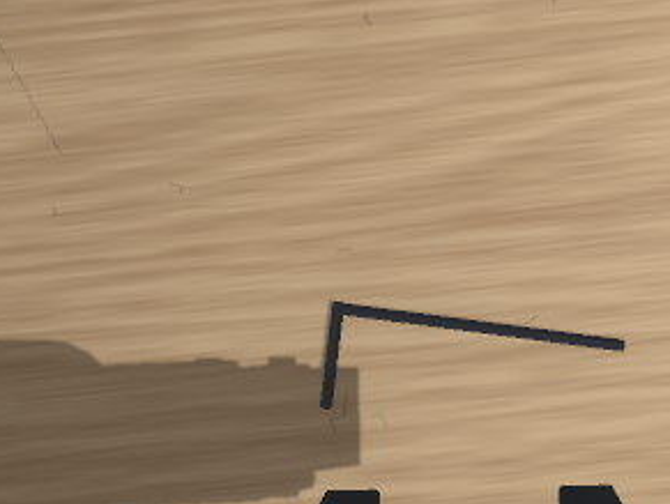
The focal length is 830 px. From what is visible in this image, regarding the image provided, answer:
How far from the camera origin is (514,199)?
0.689 feet

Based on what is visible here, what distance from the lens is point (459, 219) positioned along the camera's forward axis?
0.213 m

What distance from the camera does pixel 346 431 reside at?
227 millimetres

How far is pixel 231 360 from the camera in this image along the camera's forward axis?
0.229 metres

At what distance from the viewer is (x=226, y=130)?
22.0cm

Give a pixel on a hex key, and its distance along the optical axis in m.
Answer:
(443, 323), 0.215 m
